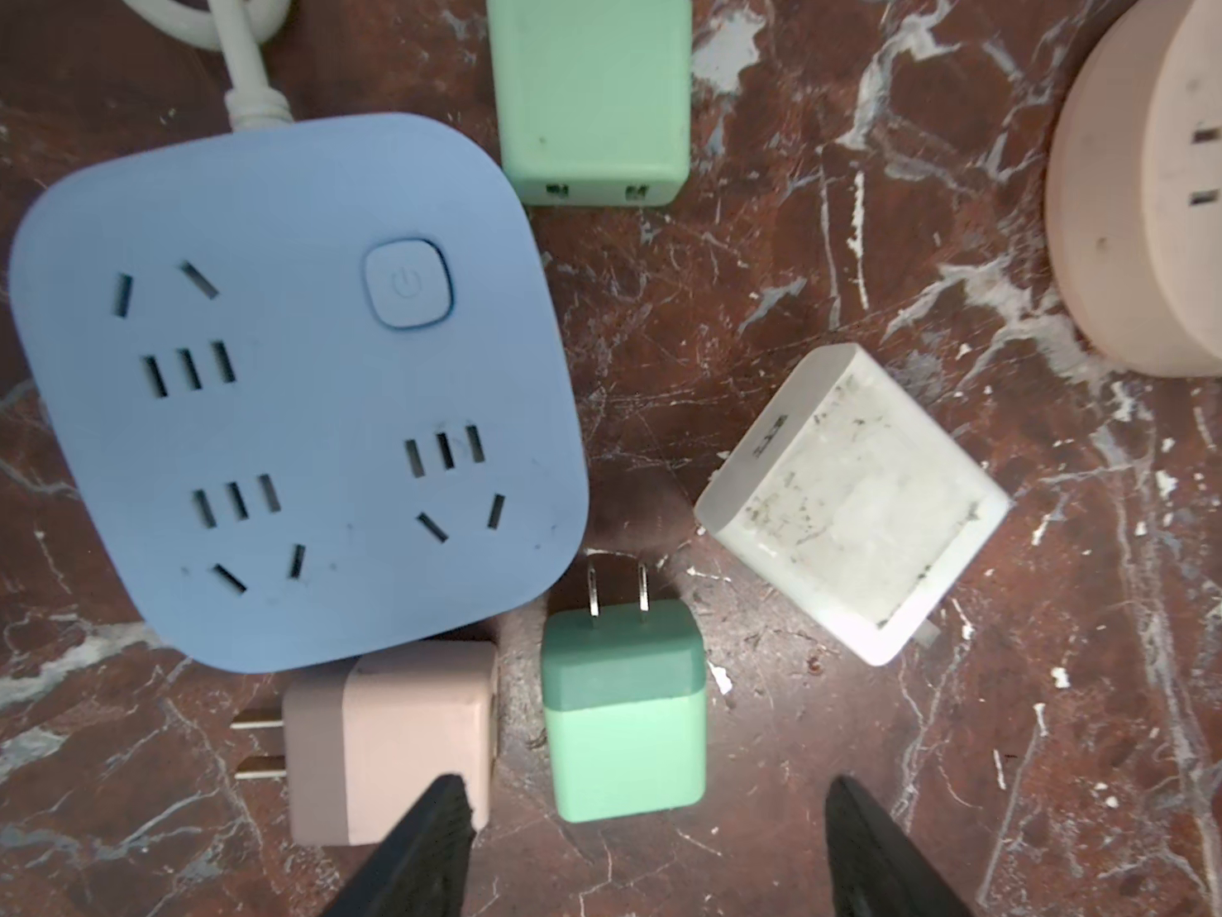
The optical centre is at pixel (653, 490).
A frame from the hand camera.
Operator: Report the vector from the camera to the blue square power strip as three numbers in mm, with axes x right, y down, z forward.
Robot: (-71, -20, 111)
